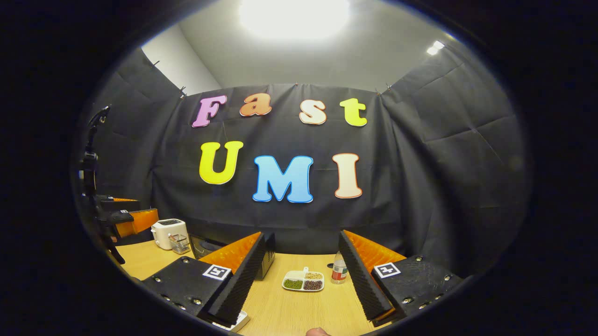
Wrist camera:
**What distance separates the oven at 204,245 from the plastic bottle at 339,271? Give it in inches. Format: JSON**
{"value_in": 19.1}

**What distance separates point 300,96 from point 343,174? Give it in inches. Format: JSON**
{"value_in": 27.4}

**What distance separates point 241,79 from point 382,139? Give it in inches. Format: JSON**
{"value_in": 98.1}

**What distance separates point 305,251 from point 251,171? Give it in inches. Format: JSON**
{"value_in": 23.3}

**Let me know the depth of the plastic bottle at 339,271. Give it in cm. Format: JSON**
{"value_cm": 38.3}

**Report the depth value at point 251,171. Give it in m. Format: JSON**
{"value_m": 0.827}

